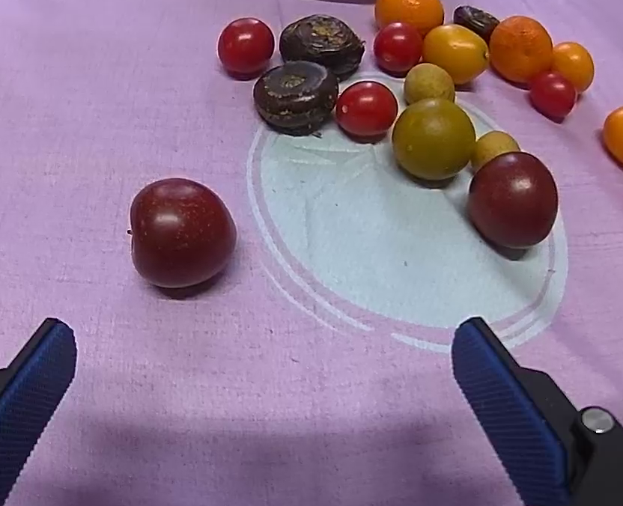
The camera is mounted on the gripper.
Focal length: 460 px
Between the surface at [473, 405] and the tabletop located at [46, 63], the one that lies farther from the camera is the tabletop located at [46, 63].
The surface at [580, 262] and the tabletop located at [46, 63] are 31.8 centimetres apart.
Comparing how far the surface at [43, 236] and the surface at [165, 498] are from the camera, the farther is the surface at [43, 236].
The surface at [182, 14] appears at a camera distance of 26.6 centimetres.
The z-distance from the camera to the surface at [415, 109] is 19.6 centimetres.
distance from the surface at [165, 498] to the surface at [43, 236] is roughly 11.8 centimetres
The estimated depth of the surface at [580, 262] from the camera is 20.0 centimetres.
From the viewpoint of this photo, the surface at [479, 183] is 18.6 centimetres away.
